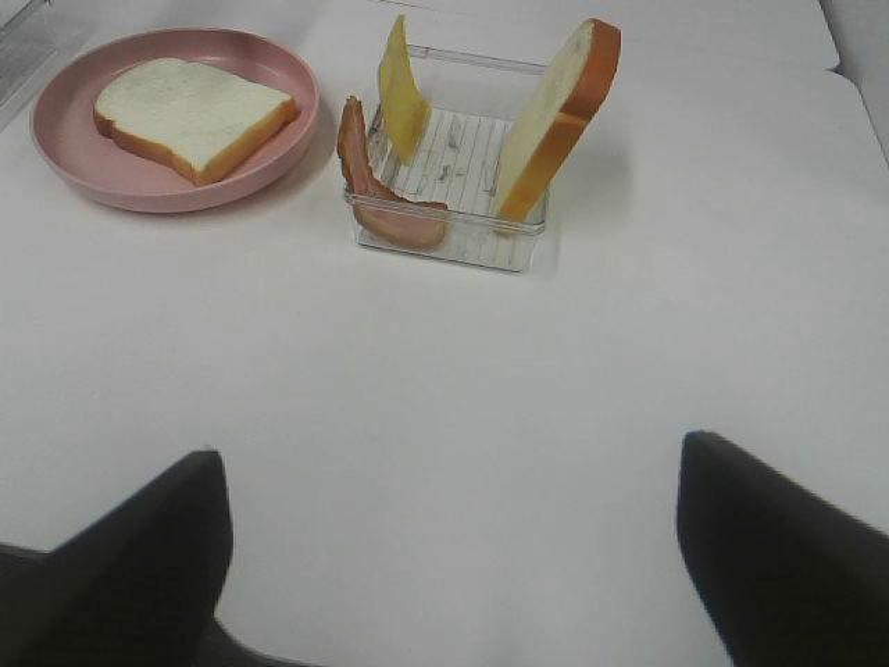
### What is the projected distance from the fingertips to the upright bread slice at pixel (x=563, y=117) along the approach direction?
Looking down the gripper's axis, the fingertips are behind the upright bread slice at pixel (x=563, y=117) by 33.2cm.

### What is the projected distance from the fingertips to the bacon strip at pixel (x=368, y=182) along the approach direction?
Looking down the gripper's axis, the fingertips are behind the bacon strip at pixel (x=368, y=182) by 36.3cm.

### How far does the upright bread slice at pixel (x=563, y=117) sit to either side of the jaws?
The horizontal offset in the image from the tool tip to the upright bread slice at pixel (x=563, y=117) is 7.9cm right.

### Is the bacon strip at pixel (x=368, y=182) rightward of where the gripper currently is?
nope

